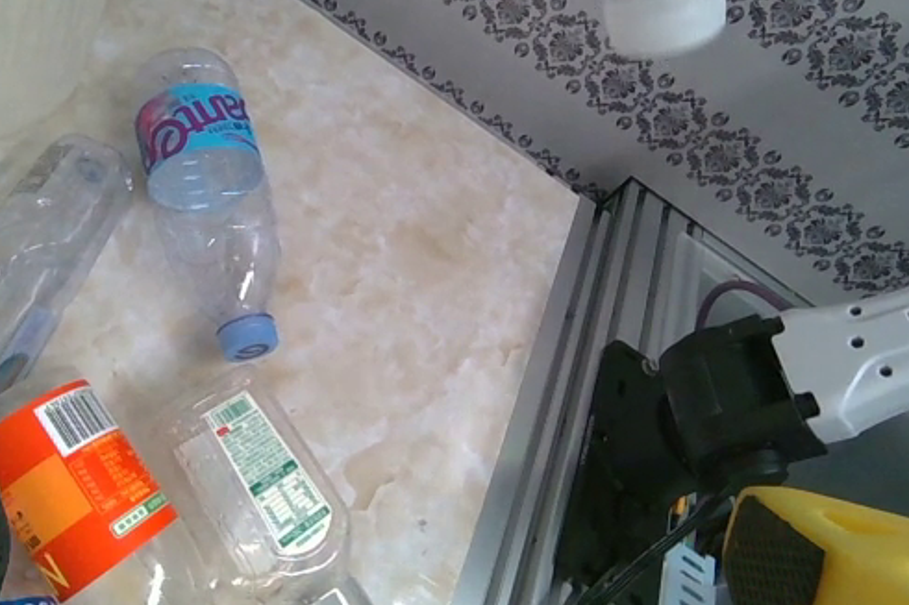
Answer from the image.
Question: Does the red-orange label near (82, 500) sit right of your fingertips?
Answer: Nope

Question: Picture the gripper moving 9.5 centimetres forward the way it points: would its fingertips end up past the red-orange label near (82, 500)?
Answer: Nope

